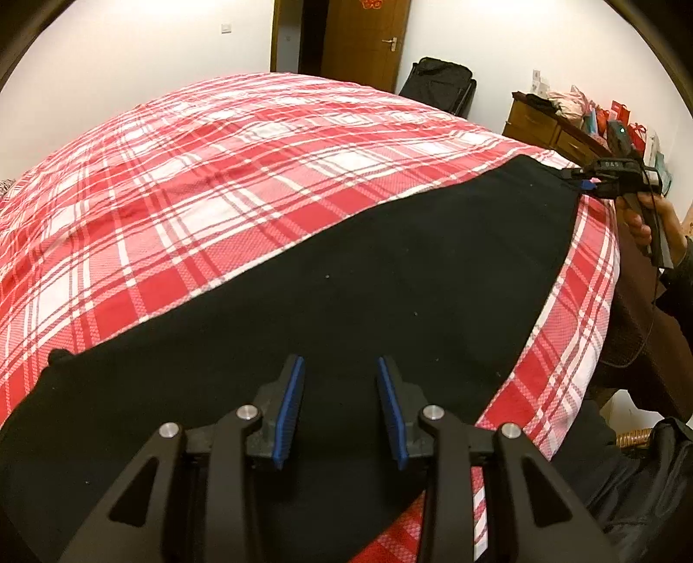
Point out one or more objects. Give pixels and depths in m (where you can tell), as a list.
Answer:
- dresser (545, 126)
- red-and-white plaid bed cover (216, 182): 0.236 m
- door (364, 39)

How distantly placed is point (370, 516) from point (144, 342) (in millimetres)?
140

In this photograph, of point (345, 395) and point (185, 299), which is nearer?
point (345, 395)

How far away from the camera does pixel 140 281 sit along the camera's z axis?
147 millimetres

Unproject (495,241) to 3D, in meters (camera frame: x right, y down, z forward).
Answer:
(0.137, -0.048, 0.200)

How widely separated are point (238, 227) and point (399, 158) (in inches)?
8.53

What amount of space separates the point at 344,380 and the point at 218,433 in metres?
0.067

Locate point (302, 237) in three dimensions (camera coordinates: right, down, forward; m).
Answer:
(-0.027, -0.042, 0.190)

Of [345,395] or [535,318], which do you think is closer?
[345,395]

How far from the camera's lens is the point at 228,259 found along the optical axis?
6.72 inches

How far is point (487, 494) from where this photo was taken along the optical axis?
0.054 meters

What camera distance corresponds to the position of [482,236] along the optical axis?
0.660 ft

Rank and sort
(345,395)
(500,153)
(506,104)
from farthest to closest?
(506,104) → (500,153) → (345,395)

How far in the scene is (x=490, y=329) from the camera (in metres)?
0.153

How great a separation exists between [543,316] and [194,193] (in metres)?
0.337

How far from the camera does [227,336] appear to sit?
0.123 metres

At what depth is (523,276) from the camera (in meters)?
0.182

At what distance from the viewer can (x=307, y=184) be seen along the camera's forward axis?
23.6 cm
